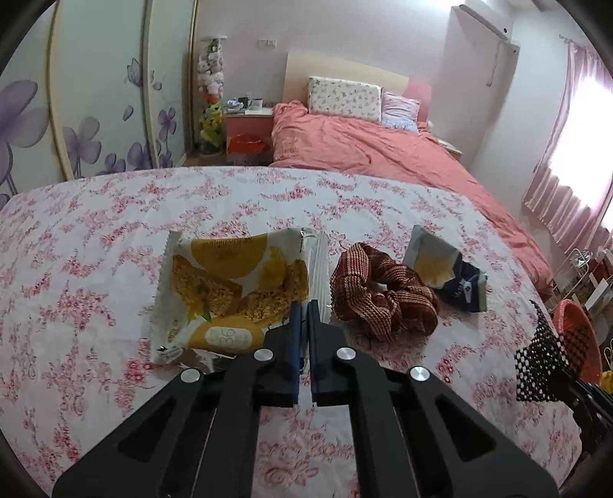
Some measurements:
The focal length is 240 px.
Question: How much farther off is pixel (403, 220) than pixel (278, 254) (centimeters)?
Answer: 16.1 cm

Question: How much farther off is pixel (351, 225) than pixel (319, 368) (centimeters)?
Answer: 19.9 cm

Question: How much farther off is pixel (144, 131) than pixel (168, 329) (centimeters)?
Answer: 99.8 cm

